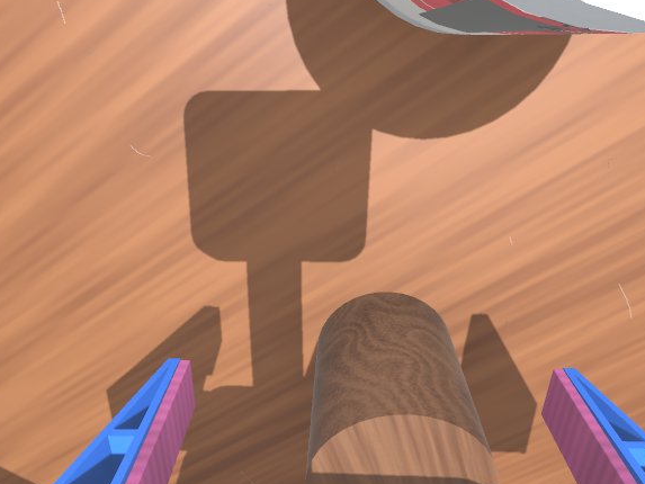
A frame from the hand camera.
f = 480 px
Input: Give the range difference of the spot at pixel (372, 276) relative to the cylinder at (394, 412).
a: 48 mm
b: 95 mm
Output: a
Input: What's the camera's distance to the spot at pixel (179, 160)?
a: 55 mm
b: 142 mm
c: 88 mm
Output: b
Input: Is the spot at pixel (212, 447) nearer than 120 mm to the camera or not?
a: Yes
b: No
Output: b
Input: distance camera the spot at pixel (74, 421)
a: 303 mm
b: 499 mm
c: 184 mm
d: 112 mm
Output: c
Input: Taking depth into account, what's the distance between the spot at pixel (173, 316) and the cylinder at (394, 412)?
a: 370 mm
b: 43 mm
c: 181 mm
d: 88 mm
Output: d
